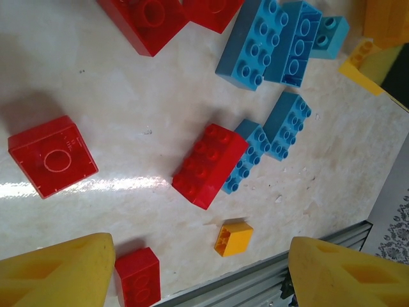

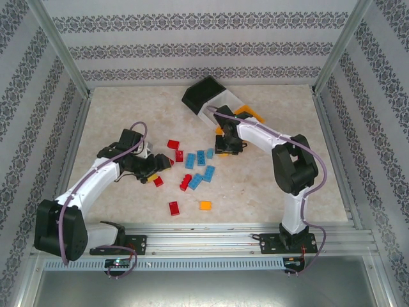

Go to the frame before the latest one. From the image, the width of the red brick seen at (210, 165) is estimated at 3.8 cm.
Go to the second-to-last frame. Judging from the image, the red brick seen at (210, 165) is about 6.3 cm long.
